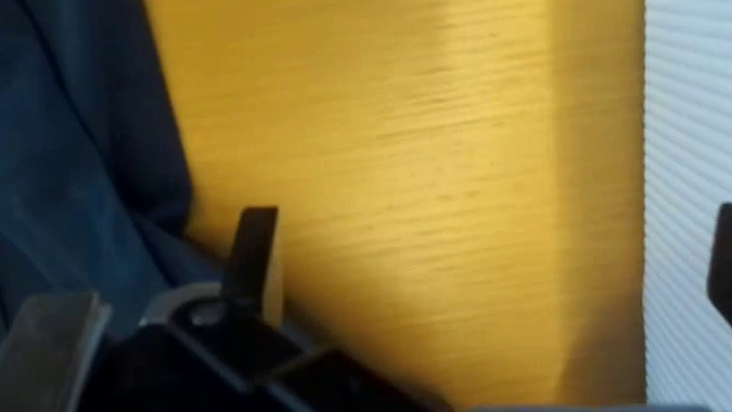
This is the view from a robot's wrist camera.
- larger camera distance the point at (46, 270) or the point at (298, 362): The point at (46, 270).
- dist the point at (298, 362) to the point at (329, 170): 247 mm.
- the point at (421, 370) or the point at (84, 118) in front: The point at (84, 118).
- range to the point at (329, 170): 345 mm.
